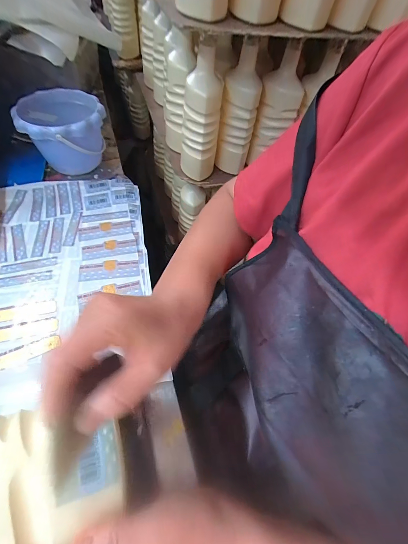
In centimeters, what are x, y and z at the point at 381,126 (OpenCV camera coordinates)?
(11.9, -9.8, 17.8)

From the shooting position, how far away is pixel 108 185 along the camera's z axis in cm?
55.0

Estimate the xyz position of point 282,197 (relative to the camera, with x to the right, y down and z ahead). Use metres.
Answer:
(0.082, -0.077, 0.275)

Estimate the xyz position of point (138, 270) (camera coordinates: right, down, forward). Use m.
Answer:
(-0.109, -0.003, 0.438)

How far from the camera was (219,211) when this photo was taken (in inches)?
13.53

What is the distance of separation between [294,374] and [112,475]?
161mm

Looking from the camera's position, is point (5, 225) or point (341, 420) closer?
point (341, 420)

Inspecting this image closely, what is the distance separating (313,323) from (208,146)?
438mm

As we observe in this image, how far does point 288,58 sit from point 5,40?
536mm

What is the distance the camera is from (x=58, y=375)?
0.519 feet

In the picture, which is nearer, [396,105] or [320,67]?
[396,105]

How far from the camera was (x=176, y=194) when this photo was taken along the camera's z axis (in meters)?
0.814

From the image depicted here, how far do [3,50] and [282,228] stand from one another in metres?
0.700

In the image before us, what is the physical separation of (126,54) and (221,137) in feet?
2.942

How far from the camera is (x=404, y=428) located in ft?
0.534

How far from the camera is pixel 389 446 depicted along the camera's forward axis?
0.168m

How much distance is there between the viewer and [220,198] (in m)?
0.356

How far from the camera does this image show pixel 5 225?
47.3cm

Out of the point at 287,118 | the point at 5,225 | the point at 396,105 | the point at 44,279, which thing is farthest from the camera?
the point at 287,118

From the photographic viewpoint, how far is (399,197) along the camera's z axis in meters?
0.171

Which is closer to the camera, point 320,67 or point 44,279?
point 44,279

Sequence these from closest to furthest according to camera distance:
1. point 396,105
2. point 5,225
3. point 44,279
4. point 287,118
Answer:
point 396,105
point 44,279
point 5,225
point 287,118

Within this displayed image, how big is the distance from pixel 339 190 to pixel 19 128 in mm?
535
